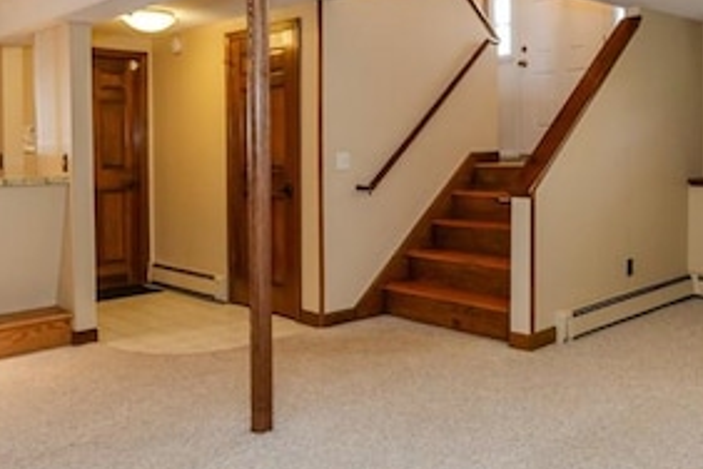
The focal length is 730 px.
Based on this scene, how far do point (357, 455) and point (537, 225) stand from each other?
6.44 ft

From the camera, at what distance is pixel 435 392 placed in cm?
372

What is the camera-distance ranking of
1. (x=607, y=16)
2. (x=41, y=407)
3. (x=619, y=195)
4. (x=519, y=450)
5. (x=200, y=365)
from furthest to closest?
(x=607, y=16), (x=619, y=195), (x=200, y=365), (x=41, y=407), (x=519, y=450)

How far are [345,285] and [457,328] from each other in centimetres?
83

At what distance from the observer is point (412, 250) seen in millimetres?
5498

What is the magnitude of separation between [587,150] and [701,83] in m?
1.87

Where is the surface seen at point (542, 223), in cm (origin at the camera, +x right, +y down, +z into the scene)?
(116, -8, 441)

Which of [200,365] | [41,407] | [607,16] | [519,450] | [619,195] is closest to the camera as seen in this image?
[519,450]

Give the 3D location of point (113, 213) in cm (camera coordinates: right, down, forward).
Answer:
(-210, -21, 654)

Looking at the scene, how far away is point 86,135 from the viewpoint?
4.74m

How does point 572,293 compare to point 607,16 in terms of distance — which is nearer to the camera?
point 572,293

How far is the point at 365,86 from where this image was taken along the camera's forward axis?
5.12 m

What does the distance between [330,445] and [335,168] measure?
230 centimetres

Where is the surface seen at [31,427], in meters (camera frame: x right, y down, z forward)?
(-1.41, 0.84, 3.36)

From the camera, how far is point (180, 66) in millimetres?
6192

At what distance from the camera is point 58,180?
4.76 metres

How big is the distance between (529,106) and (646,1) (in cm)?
208

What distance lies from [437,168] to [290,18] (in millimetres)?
1592

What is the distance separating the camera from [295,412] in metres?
3.49

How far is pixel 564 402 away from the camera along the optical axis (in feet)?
11.7

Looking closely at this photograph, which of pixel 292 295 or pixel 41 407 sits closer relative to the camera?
pixel 41 407

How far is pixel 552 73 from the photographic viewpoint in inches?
266

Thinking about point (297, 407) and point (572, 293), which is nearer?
point (297, 407)
